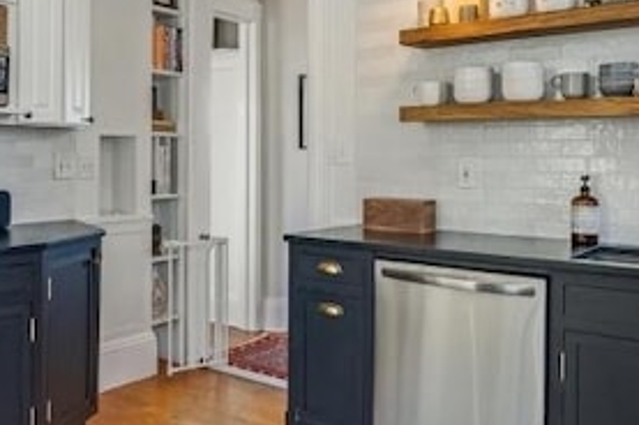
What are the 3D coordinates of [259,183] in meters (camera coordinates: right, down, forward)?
(-0.47, -0.22, 5.42)

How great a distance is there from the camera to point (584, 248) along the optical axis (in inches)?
116

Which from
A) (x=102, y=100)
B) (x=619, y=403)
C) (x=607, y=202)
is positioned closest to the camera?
(x=619, y=403)

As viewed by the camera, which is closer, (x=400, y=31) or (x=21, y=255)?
(x=21, y=255)

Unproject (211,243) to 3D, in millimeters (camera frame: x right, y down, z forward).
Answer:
(-695, 194, 4471)

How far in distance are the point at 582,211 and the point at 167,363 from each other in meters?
2.56

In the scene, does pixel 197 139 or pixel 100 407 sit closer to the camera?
pixel 100 407

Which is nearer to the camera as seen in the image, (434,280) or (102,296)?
(434,280)

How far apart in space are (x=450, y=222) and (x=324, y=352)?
87 centimetres

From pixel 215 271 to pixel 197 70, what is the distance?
1.28 m

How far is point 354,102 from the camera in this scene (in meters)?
3.75

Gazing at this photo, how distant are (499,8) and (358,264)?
49.2 inches

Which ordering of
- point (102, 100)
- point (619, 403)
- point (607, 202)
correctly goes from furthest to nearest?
point (102, 100), point (607, 202), point (619, 403)

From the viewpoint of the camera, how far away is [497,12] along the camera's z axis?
3.21 meters

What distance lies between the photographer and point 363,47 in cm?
371

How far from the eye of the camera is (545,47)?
3245mm

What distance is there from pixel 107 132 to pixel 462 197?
6.15 feet

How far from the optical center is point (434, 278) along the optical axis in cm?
283

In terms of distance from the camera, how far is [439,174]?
3520 mm

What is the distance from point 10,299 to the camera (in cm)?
258

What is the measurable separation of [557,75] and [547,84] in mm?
78

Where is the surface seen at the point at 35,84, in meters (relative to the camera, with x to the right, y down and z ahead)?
(-1.28, -0.58, 3.06)

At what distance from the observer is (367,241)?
3.00 m
